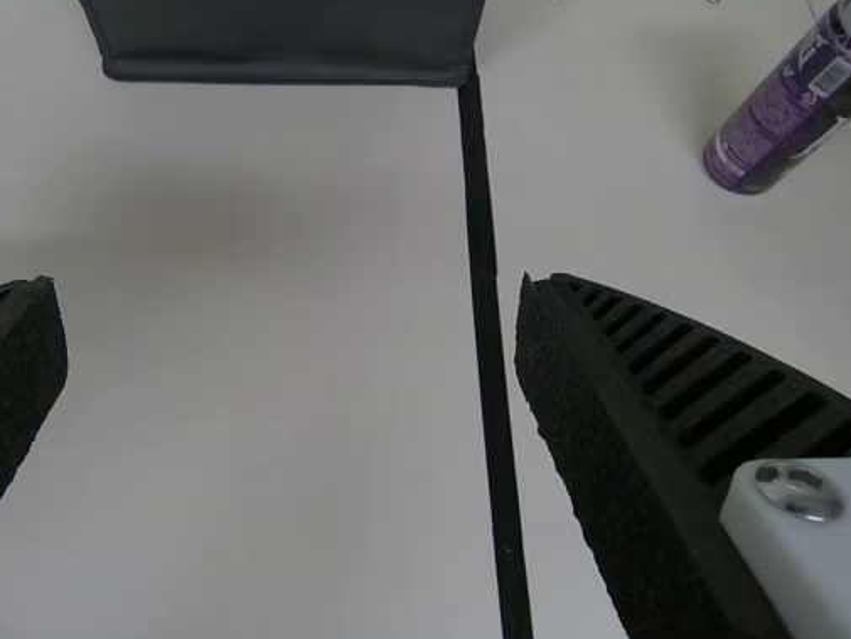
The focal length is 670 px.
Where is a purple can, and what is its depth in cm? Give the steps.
Position in the image: (792, 103)
Endpoints: (776, 67), (839, 123)
Span in pixels = √((839 - 776)² + (123 - 67)²) = 84 px
True span ≈ 5.1 cm
Distance from the camera = focal length · true span / span in pixels = 670 · 5.1 / 84 = 40.7 cm
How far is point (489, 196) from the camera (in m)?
0.50
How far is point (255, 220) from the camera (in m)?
0.49
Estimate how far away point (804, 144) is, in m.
0.44
